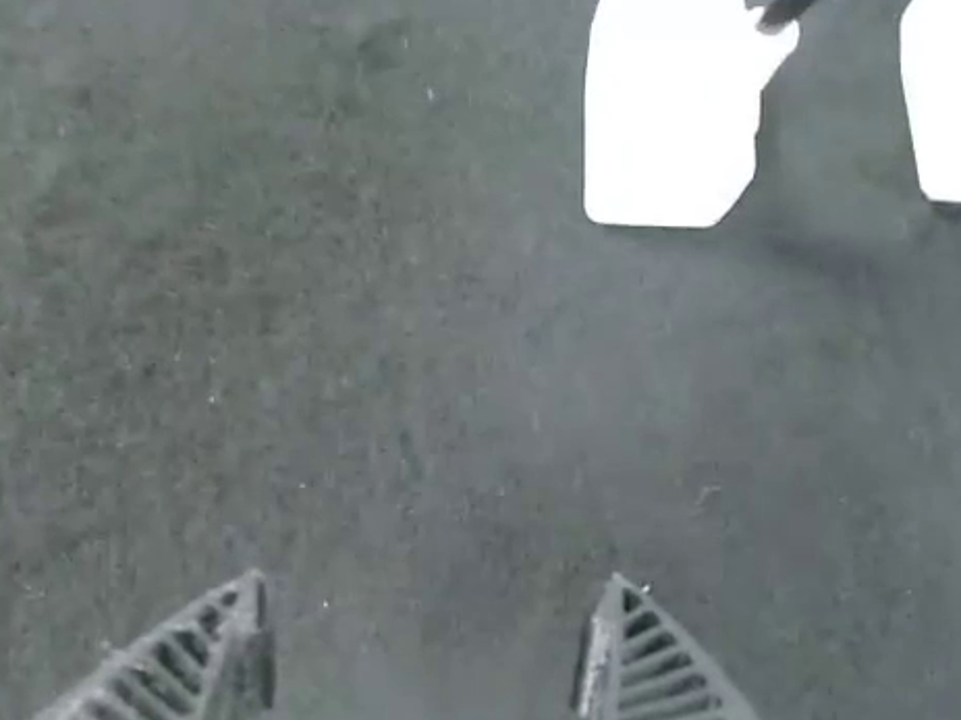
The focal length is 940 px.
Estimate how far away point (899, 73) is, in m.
0.207
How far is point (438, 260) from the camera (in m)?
0.202
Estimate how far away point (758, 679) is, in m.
0.176
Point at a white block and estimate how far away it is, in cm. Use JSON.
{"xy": [679, 67], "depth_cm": 20.2}
